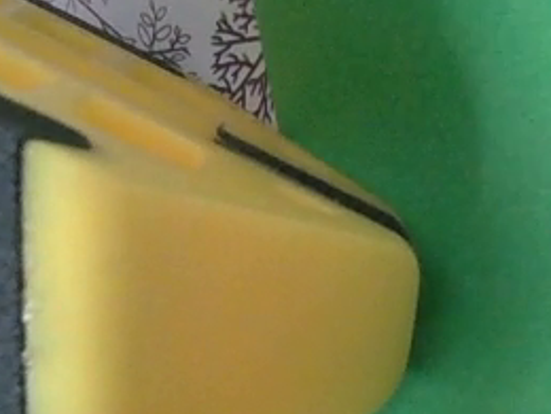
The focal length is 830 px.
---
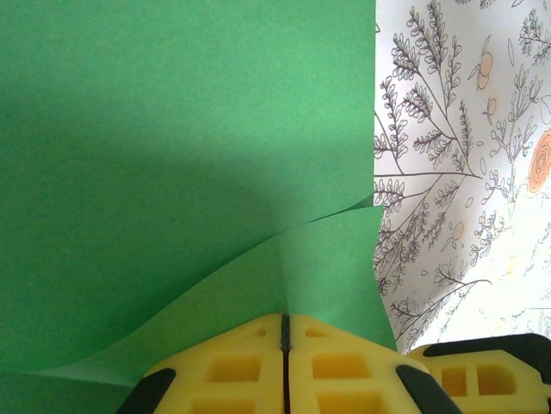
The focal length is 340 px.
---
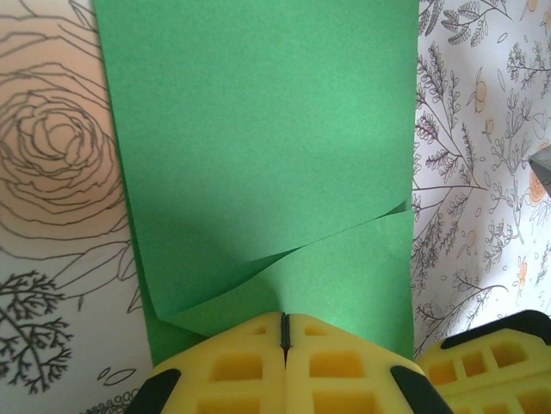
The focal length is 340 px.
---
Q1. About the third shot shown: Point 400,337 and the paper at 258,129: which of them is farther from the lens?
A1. point 400,337

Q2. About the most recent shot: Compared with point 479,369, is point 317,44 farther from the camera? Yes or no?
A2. No

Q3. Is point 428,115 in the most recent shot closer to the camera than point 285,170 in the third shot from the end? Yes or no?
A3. No

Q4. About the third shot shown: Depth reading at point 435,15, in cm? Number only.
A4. 12.0

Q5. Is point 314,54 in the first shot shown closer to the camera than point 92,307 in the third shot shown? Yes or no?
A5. No

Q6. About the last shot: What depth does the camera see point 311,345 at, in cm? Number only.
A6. 7.2

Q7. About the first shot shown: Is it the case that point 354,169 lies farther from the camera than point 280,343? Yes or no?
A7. Yes

